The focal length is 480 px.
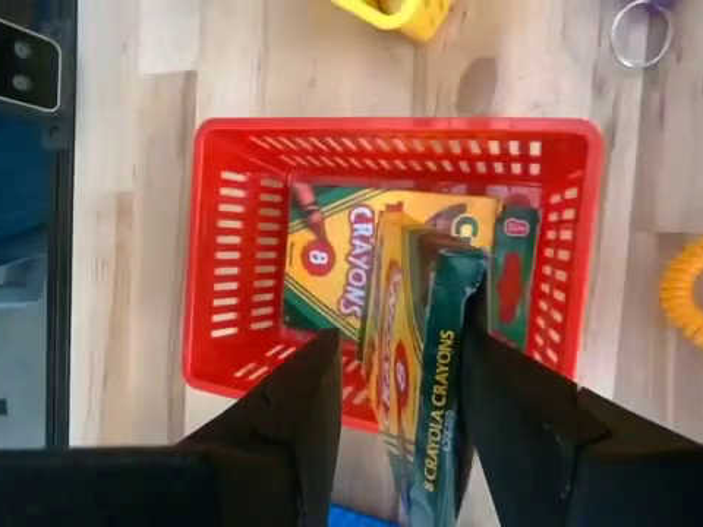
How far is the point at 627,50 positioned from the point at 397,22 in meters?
0.10

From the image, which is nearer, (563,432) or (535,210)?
(563,432)

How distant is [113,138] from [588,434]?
12.04 inches

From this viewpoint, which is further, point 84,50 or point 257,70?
point 84,50

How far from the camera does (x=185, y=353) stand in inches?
7.96

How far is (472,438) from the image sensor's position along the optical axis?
98 millimetres

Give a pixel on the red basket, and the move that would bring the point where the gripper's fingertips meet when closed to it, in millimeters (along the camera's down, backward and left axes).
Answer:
(220, 264), offset (-18, -101, 71)

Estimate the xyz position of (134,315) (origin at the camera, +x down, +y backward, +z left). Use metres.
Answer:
(0.031, -0.290, 0.132)

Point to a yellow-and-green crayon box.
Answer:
(450, 368)

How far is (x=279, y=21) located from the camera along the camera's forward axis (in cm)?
24.5

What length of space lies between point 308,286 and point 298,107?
0.299ft

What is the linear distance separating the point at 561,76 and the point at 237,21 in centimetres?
16.8

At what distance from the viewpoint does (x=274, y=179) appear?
0.23 m

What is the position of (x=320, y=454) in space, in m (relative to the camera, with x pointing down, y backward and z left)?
(0.030, -0.075, 0.005)

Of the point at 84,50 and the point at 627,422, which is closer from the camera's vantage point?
the point at 627,422

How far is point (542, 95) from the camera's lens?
201 millimetres

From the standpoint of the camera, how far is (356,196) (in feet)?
0.74

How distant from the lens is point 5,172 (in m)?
0.69

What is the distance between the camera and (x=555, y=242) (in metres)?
0.17
